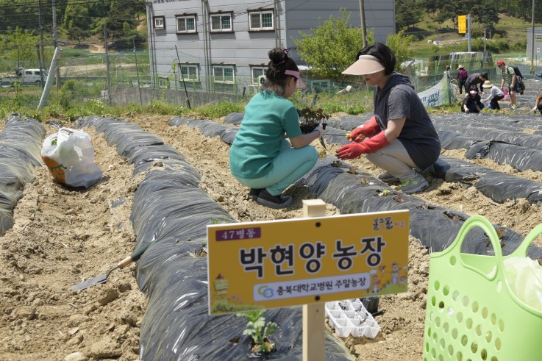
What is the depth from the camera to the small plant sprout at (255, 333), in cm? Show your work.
Edges: (257, 310), (257, 356)
Physical size parallel to the image plane ≈ 18.1 cm
Apparent size = 356 - 310 = 46 px
Focal length ≈ 590 px
Distance from the camera = focal length * physical size / apparent size = 590 * 18.1 / 46 = 232.2 cm
